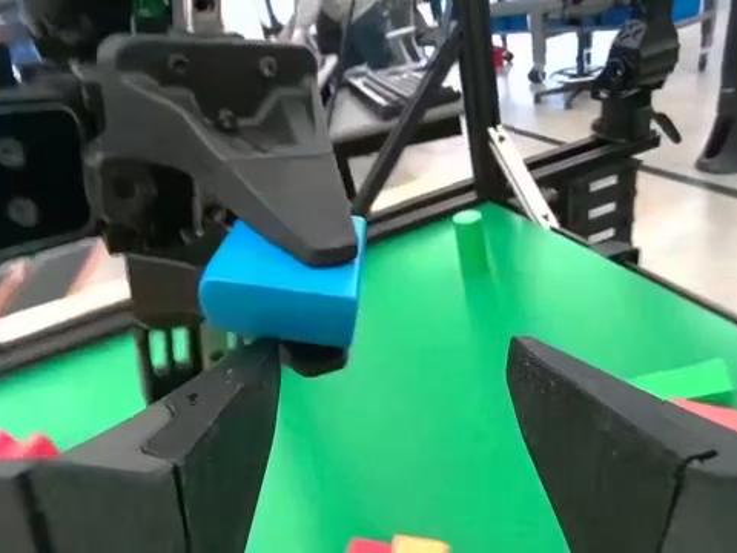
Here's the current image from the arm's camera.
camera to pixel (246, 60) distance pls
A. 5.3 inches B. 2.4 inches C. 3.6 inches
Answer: A
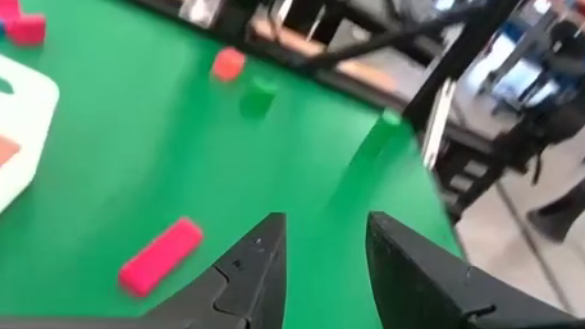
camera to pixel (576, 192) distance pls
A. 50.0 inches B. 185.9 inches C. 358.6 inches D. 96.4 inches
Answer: D
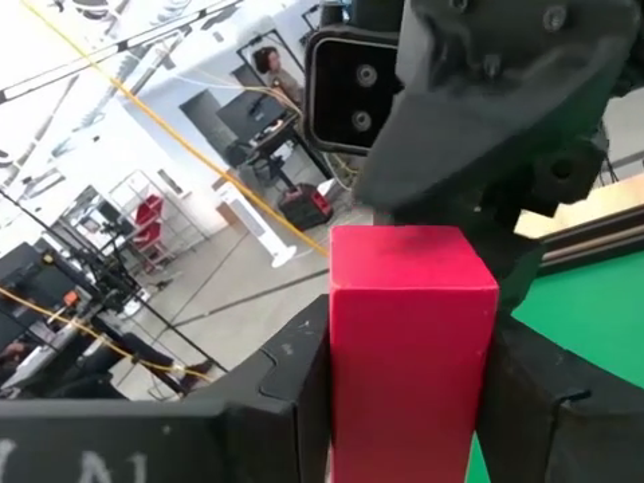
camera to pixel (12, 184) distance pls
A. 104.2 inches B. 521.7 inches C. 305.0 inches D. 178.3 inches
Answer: D
